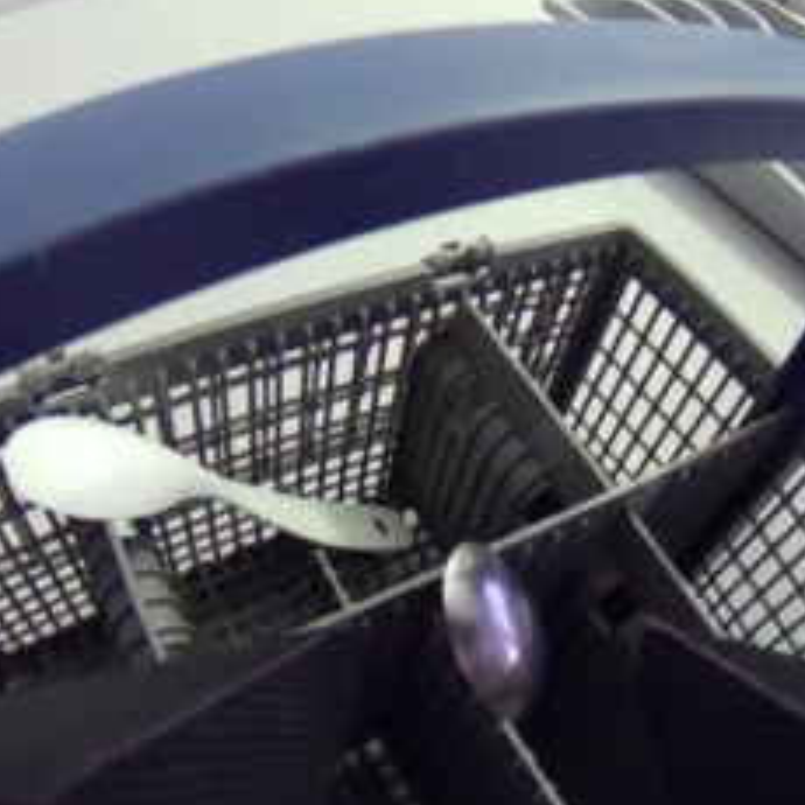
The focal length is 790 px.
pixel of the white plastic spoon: (166, 491)
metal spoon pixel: (488, 621)
